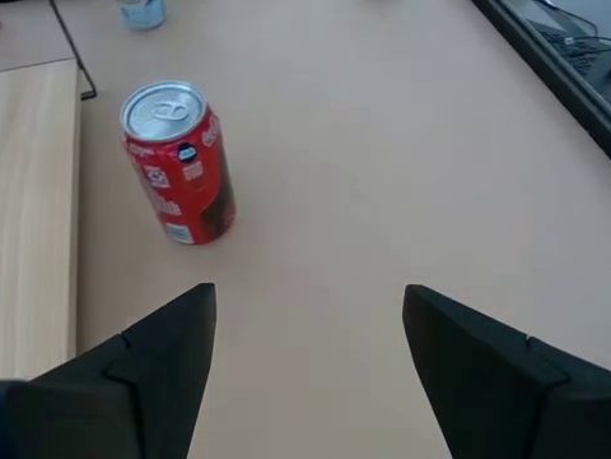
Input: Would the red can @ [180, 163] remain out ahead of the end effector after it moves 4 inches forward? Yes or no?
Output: yes
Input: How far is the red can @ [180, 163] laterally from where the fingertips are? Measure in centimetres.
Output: 6.7 left
